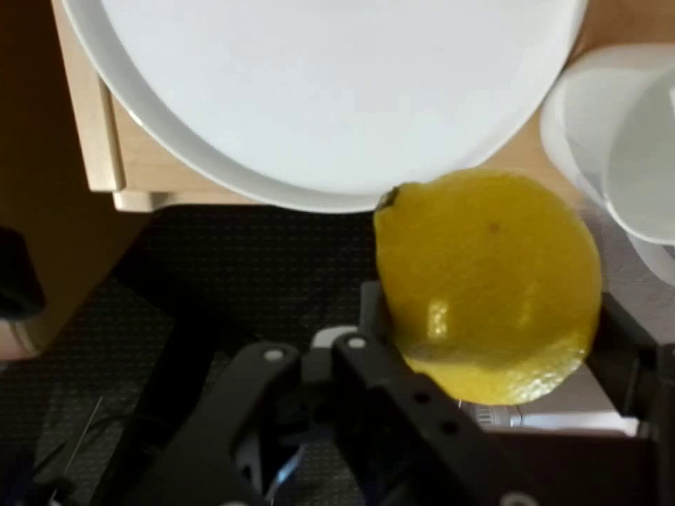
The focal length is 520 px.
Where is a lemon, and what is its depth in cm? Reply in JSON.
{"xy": [487, 255], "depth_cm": 13.9}
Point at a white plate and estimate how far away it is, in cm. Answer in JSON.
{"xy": [322, 100], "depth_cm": 28.3}
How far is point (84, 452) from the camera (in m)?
1.281
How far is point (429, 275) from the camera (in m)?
0.140
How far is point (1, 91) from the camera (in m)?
0.335
